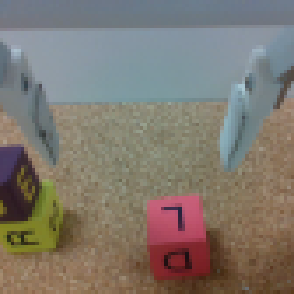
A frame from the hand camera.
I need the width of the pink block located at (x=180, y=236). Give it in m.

Approximately 0.031m.

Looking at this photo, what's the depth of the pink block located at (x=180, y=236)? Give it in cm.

Approximately 20.6cm.

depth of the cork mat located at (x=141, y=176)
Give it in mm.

Approximately 295mm.

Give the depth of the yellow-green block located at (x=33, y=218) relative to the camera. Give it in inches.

Approximately 9.1in.

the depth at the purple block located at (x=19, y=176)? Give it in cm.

Approximately 22.0cm.

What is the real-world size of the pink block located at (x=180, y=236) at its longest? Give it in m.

Approximately 0.045m.

